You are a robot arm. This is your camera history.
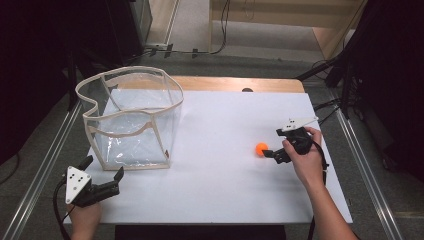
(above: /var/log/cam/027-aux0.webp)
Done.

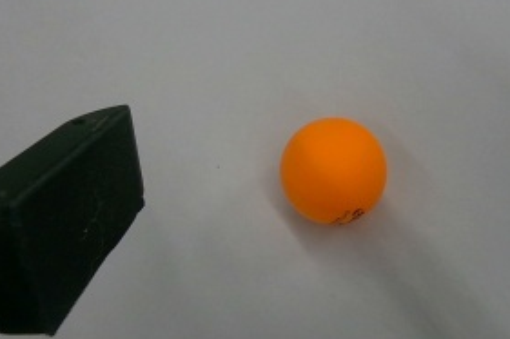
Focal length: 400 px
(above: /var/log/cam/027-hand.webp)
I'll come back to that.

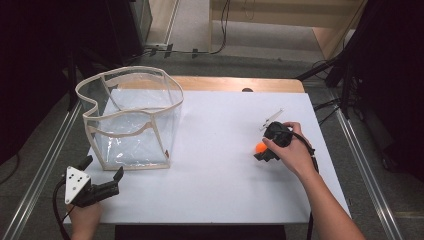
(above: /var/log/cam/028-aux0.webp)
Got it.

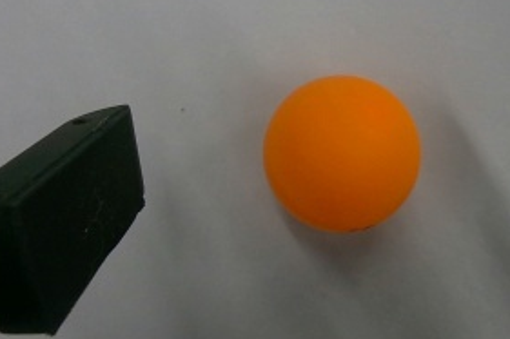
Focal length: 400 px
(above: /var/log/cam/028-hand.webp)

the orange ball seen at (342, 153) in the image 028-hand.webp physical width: 1.5 inches
